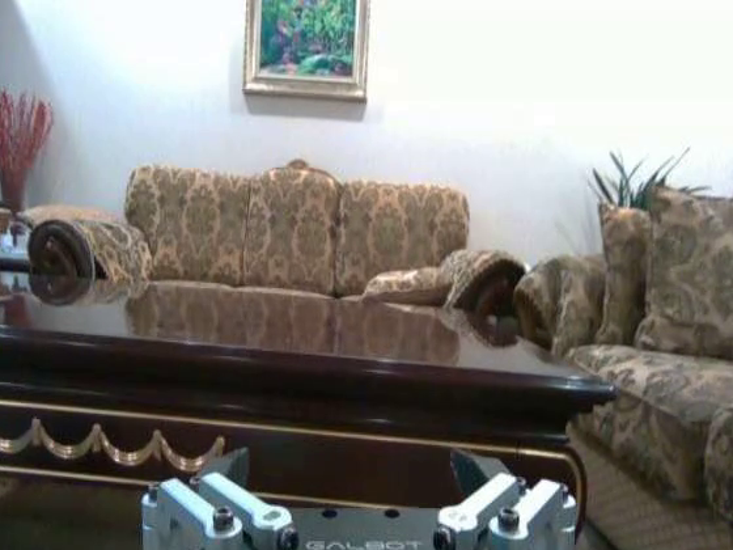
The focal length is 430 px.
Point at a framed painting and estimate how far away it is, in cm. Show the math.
Position in the image: (306, 45)
Edge pixels: (245, 47), (367, 51)
Size in the image = √((367 − 245)² + (51 − 47)²) = 122 px
True size ≈ 76.3 cm
Depth = focal length × true size / size in the image = 430 × 76.3 / 122 = 268.9 cm
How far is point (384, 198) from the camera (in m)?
2.44
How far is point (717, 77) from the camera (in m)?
2.59
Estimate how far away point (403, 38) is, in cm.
264.9
